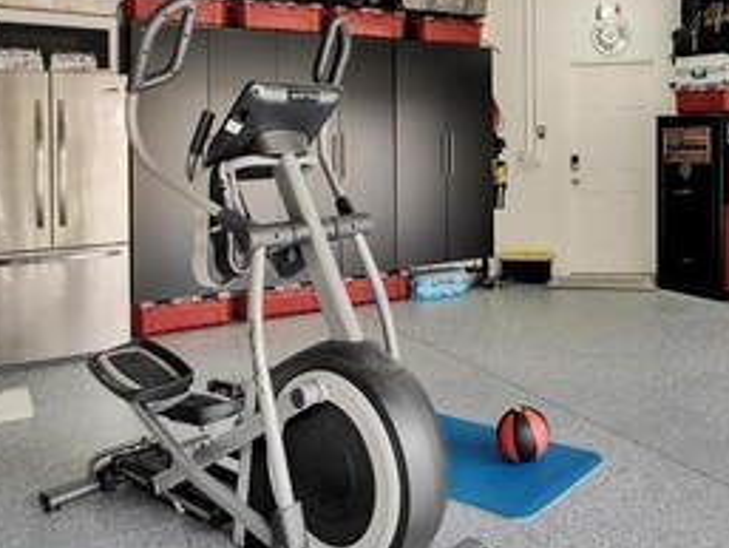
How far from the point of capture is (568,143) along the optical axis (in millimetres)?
7372

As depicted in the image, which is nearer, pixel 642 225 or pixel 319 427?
pixel 319 427

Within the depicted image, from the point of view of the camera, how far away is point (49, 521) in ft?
10.9

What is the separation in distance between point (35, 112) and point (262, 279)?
10.6 ft

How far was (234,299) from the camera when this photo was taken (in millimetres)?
6441

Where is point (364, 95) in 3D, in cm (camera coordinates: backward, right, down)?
(-652, 4, -150)

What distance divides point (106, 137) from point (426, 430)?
382cm

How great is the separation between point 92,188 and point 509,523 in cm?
371

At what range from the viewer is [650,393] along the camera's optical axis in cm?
412

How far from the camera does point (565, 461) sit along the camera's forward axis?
330 centimetres

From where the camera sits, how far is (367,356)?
2.52 metres

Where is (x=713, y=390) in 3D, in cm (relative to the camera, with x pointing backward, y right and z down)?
(-409, 193, 66)

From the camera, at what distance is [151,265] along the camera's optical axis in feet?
19.8

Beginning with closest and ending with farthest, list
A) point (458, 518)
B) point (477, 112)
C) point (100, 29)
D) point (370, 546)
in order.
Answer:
point (370, 546) < point (458, 518) < point (100, 29) < point (477, 112)

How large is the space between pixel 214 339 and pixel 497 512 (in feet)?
10.7

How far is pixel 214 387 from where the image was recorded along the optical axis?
11.5ft

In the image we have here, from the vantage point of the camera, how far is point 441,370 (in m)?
4.81

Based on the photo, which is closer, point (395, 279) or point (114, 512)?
point (114, 512)

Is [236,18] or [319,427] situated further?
[236,18]

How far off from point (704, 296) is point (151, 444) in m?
4.74

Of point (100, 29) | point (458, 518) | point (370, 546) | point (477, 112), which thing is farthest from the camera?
point (477, 112)

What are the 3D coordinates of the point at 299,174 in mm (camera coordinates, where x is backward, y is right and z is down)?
(-2709, -189, -342)

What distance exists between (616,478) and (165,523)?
5.50 feet
